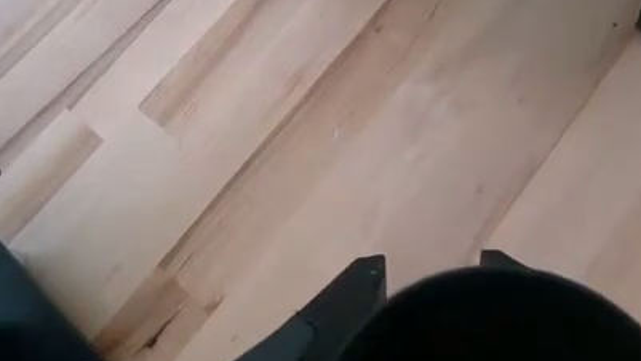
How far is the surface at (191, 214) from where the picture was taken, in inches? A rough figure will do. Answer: ~12 in
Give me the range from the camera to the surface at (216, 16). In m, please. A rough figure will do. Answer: ~0.36 m
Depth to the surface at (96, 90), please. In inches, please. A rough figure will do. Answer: ~15 in
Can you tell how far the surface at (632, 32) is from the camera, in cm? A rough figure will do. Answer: ~27 cm
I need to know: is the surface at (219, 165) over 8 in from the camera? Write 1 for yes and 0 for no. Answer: 1
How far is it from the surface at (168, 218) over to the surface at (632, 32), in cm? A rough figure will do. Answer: ~29 cm
